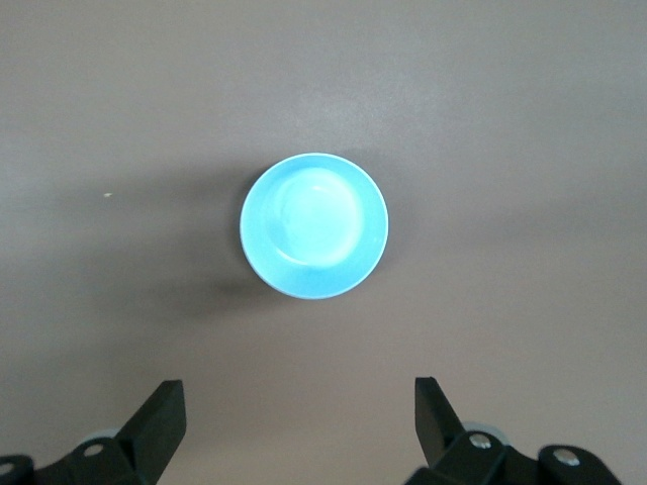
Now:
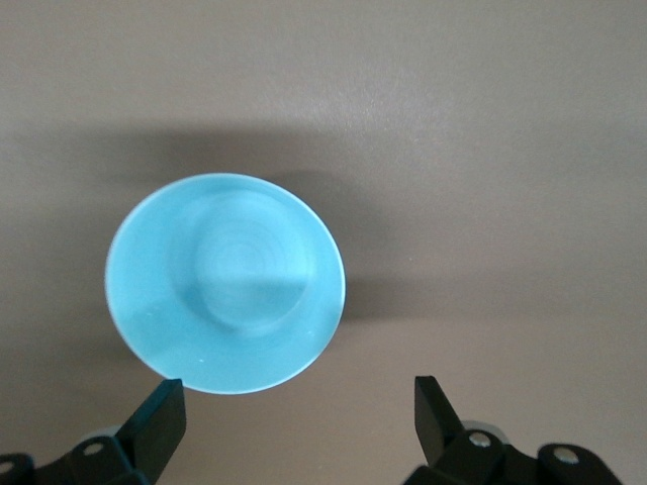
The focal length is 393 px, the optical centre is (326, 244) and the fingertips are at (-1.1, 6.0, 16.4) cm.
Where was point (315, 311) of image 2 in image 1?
[366, 246]
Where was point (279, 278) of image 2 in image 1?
[339, 227]
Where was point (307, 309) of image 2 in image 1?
[361, 245]
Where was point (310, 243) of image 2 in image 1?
[359, 199]
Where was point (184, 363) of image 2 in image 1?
[285, 280]
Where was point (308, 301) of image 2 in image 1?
[361, 240]
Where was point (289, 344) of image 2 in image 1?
[350, 268]
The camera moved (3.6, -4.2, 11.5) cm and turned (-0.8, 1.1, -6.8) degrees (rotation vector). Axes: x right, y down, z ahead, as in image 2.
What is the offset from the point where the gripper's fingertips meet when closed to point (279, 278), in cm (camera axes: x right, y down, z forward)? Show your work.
Same point in image 1: (339, 227)
Lens distortion: small
With the camera's turn undone = (339, 227) rotated by (0.8, -1.1, 6.8) degrees = (334, 223)
Disparity in x = 334 − 279 = 55 px
Pixels from centre = 334 − 326 = 8 px
Depth = (focal length × move right − pixels from centre × move ahead) ÷ disparity = (393 × 3.6 − 8 × 11.5) ÷ 55 = (1414.8 − 92) ÷ 55 = 1322.8 ÷ 55 = 24.1 cm
Right of the camera = (x − centre x) × depth ÷ focal length = (279 − 326) × 24.1 ÷ 393 = -2.9 cm
Down from the camera = (y − centre y) × depth ÷ focal length = (278 − 244) × 24.1 ÷ 393 = 2.1 cm
From the fingertips = (right, down, depth) − fingertips = (-2.9, 2.1, 24.1) − (-1.1, 6.0, 16.4) = (-1.8, -3.9, 7.7) cm
If I closed now, would that point be between the fingertips? no
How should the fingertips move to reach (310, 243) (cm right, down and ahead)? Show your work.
Same point in image 1: (359, 199)
Lens distortion: small
With the camera's turn undone = (359, 199) rotated by (0.8, -1.1, 6.8) degrees = (357, 197)
Disparity in x = 357 − 310 = 47 px
Pixels from centre = 357 − 326 = 31 px
Depth = (focal length × move right − pixels from centre × move ahead) ÷ disparity = (393 × 3.6 − 31 × 11.5) ÷ 47 = (1414.8 − 356.5) ÷ 47 = 1058.3 ÷ 47 = 22.5 cm
Right of the camera = (x − centre x) × depth ÷ focal length = (310 − 326) × 22.5 ÷ 393 = -0.9 cm
Down from the camera = (y − centre y) × depth ÷ focal length = (243 − 244) × 22.5 ÷ 393 = -0.1 cm
From the fingertips = (right, down, depth) − fingertips = (-0.9, -0.1, 22.5) − (-1.1, 6.0, 16.4) = (0.2, -6.1, 6.1) cm
If I closed now, would that point be between the fingertips? no
